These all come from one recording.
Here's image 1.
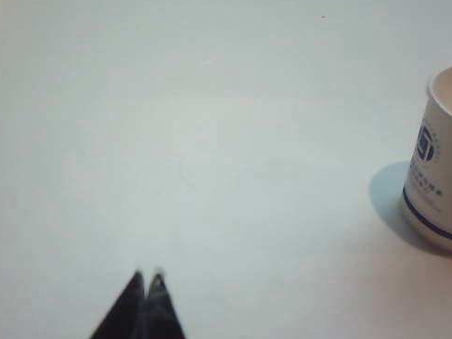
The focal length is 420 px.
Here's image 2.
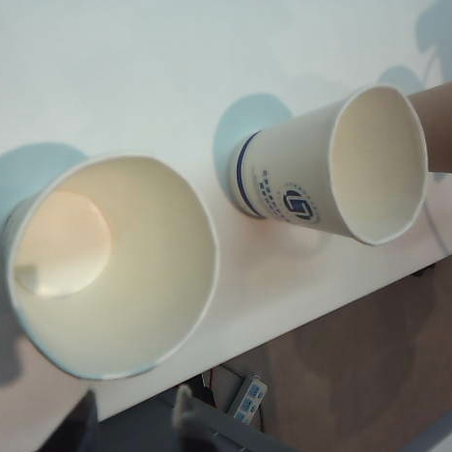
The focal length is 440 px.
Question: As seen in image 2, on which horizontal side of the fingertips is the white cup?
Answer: Right.

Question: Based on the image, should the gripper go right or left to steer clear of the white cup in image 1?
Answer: Left.

